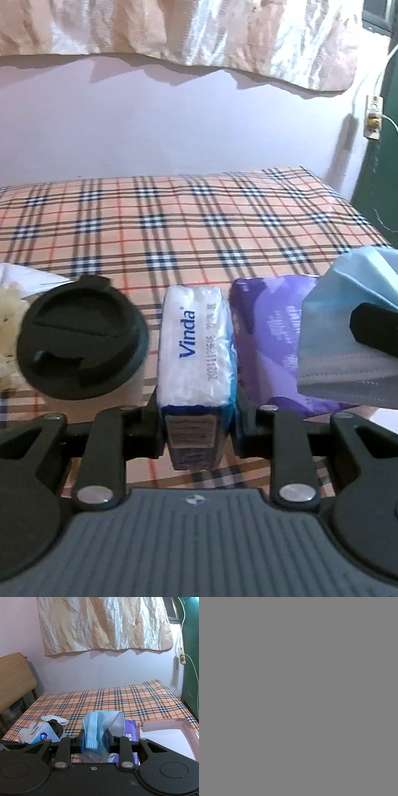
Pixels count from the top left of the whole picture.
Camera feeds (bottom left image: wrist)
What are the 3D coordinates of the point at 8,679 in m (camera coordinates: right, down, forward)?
(-0.810, -0.170, 0.783)

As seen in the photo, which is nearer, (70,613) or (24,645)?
(70,613)

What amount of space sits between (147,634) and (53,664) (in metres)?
1.007

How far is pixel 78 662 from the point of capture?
1.113 metres

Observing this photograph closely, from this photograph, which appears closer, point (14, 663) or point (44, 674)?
point (14, 663)

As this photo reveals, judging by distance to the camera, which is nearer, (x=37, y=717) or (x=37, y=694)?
(x=37, y=717)

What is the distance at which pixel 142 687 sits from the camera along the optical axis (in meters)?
0.667

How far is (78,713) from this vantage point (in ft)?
1.721

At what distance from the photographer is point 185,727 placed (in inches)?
11.80

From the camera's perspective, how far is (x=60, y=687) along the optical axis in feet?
4.174

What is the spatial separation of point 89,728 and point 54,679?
1.236 metres

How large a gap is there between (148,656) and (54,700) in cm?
91.1

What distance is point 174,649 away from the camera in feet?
2.969

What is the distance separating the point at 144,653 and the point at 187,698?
0.648 meters

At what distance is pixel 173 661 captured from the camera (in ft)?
3.154

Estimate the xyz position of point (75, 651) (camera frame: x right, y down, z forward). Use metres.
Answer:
(-0.220, -0.438, 1.027)

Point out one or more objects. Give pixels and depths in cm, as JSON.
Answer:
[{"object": "pink tray", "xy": [185, 723], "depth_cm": 30.6}, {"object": "blue face mask", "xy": [101, 723], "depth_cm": 13.2}]

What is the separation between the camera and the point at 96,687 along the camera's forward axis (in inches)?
47.82
